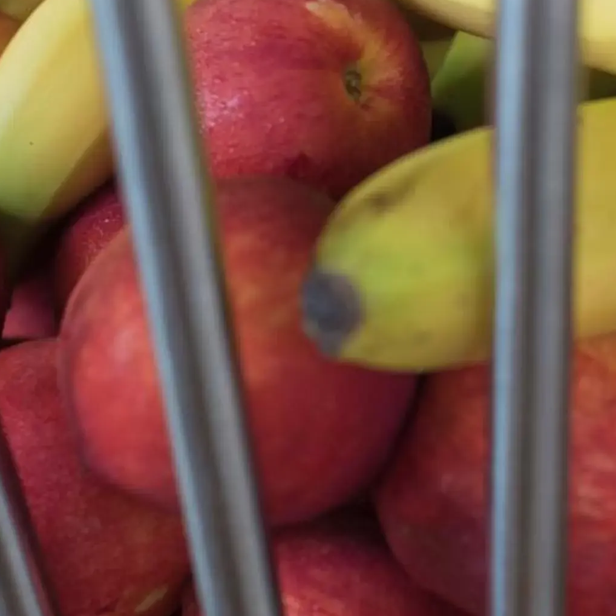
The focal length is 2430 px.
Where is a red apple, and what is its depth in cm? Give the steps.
Location: (273, 359)
Opposite edges: (70, 301), (397, 432)
Size in the image = √((397 − 70)² + (432 − 301)²) = 352 px
Real size ≈ 5.6 cm
Depth = focal length × real size / size in the image = 2430 × 5.6 / 352 = 38.7 cm
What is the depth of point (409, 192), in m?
0.385
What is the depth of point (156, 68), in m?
0.332
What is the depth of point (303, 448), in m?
0.382
